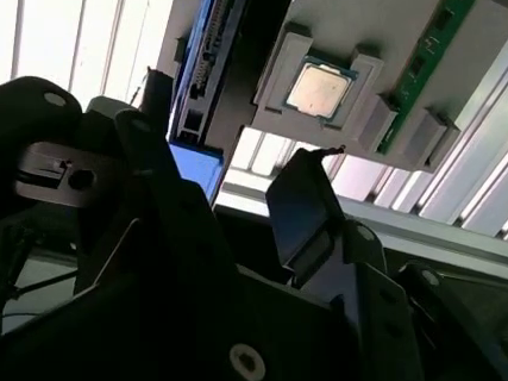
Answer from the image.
Operator: Is the processor chip at column 319, row 89's width under 0.069 m? Format: JSON
Robot: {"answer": true}
